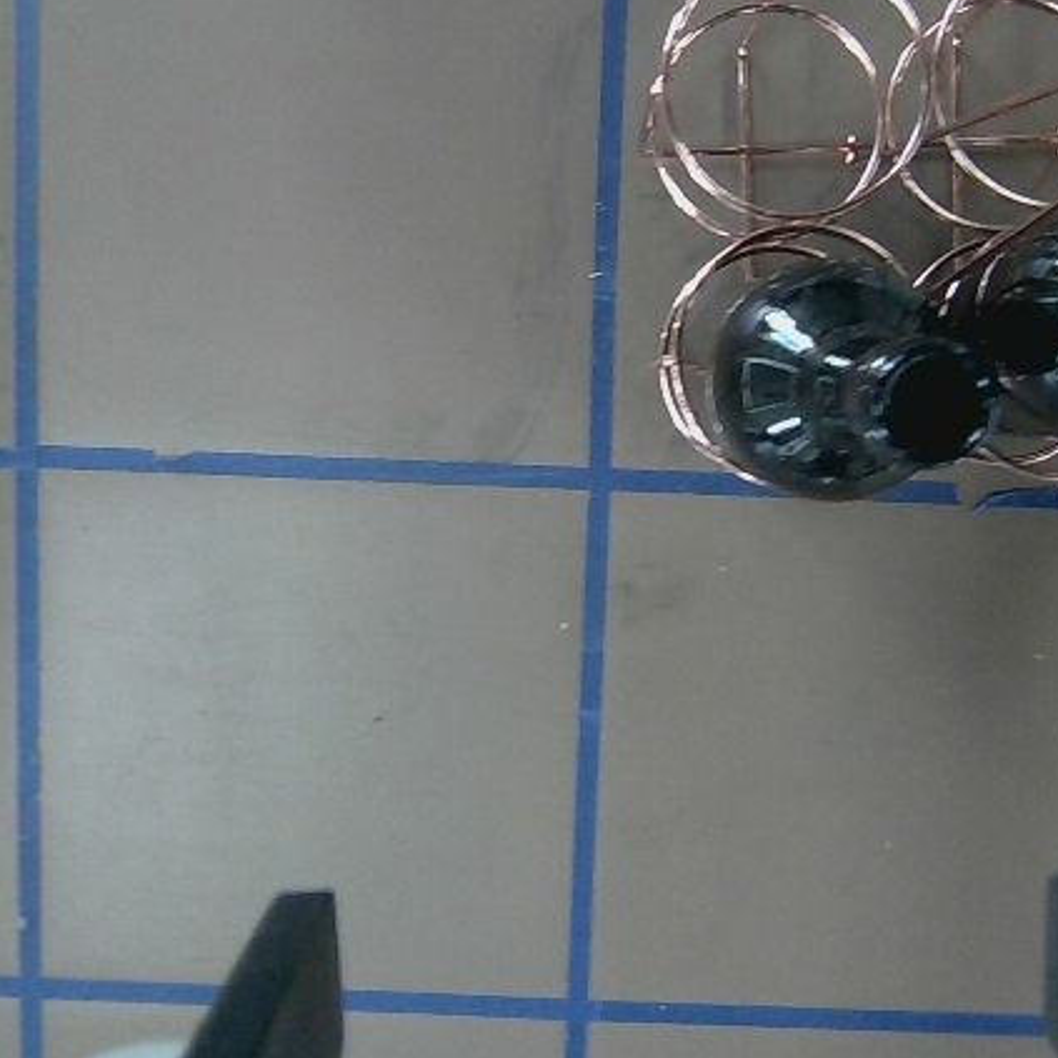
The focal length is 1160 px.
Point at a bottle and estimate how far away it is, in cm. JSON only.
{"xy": [896, 398], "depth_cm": 23.8}
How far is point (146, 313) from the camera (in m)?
0.487
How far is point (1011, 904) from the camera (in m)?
0.512
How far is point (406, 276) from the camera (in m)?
0.486
